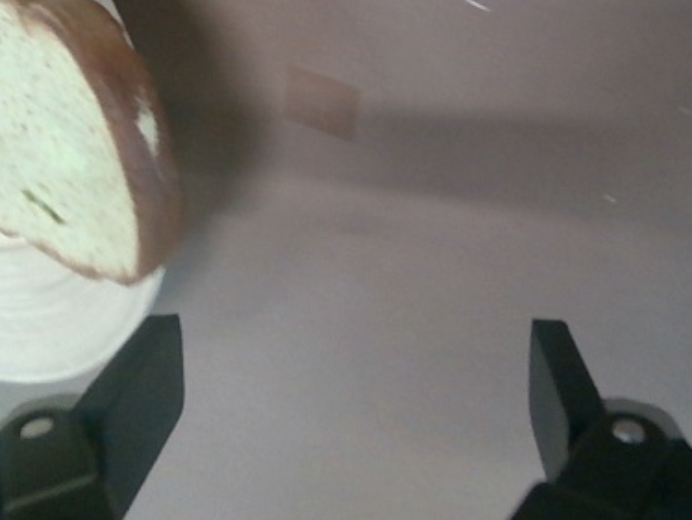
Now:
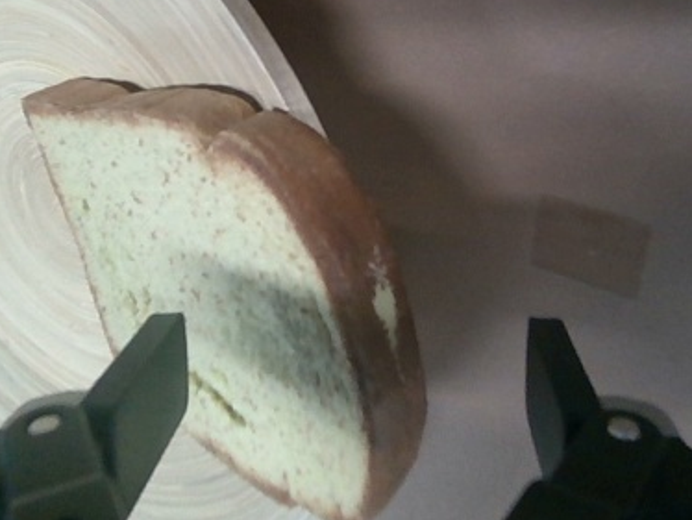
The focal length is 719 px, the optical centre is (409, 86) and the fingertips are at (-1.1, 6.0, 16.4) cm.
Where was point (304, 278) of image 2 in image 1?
[90, 106]
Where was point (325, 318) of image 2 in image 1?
[104, 134]
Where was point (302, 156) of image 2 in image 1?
[89, 23]
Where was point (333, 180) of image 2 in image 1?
[111, 40]
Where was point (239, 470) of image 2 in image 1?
[63, 261]
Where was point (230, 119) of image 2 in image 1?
out of view
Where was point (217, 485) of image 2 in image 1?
[57, 289]
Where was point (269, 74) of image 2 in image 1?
out of view
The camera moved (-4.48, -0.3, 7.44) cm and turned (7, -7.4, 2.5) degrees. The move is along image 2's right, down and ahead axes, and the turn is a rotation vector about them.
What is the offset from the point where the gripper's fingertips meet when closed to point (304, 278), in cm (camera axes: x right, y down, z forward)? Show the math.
In image 1: (90, 106)
Lens distortion: small
Without the rotation = (90, 106) rotated by (-7, 7.4, -2.5) degrees = (196, 203)
Disparity in x = 196 − 304 = -108 px
Pixels from centre = 196 − 409 = -213 px
Depth = (focal length × move right − pixels from centre × move ahead) ÷ disparity = (719 × (-4.48) − (-213) × 7.44) ÷ (-108) = (-3221.12 − (-1584.72)) ÷ (-108) = -1636.4 ÷ (-108) = 15.2 cm
Right of the camera = (x − centre x) × depth ÷ focal length = (304 − 409) × 15.2 ÷ 719 = -2.2 cm
Down from the camera = (y − centre y) × depth ÷ focal length = (278 − 86) × 15.2 ÷ 719 = 4.1 cm
From the fingertips = (right, down, depth) − fingertips = (-2.2, 4.1, 15.2) − (-1.1, 6.0, 16.4) = (-1.1, -1.9, -1.2) cm
Between the fingers? no
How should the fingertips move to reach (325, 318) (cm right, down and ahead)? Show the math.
In image 1: (104, 134)
Lens distortion: small
Without the rotation = (104, 134) rotated by (-7, 7.4, -2.5) degrees = (209, 230)
Disparity in x = 209 − 325 = -116 px
Pixels from centre = 209 − 409 = -200 px
Depth = (focal length × move right − pixels from centre × move ahead) ÷ disparity = (719 × (-4.48) − (-200) × 7.44) ÷ (-116) = (-3221.12 − (-1488)) ÷ (-116) = -1733.12 ÷ (-116) = 14.9 cm
Right of the camera = (x − centre x) × depth ÷ focal length = (325 − 409) × 14.9 ÷ 719 = -1.7 cm
Down from the camera = (y − centre y) × depth ÷ focal length = (318 − 86) × 14.9 ÷ 719 = 4.8 cm
From the fingertips = (right, down, depth) − fingertips = (-1.7, 4.8, 14.9) − (-1.1, 6.0, 16.4) = (-0.6, -1.2, -1.5) cm
Between the fingers? maybe
